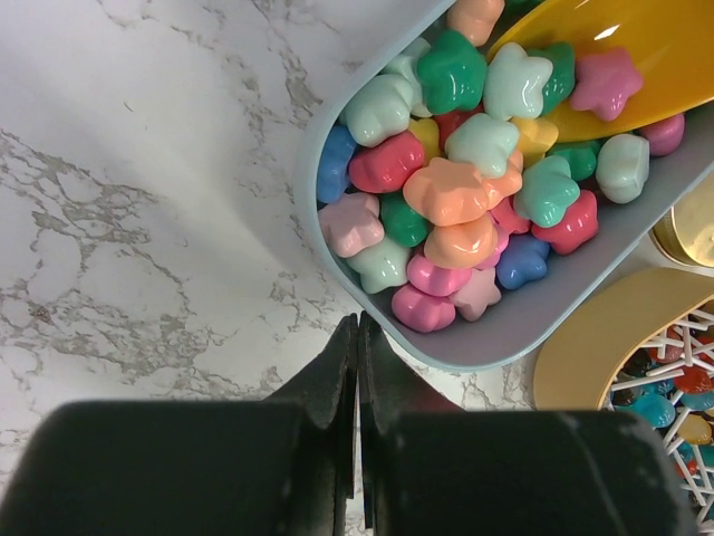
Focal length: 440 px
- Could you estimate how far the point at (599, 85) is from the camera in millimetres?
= 142
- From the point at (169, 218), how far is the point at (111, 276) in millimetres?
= 27
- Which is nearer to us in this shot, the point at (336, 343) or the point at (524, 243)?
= point at (336, 343)
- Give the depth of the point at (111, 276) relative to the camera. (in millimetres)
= 144
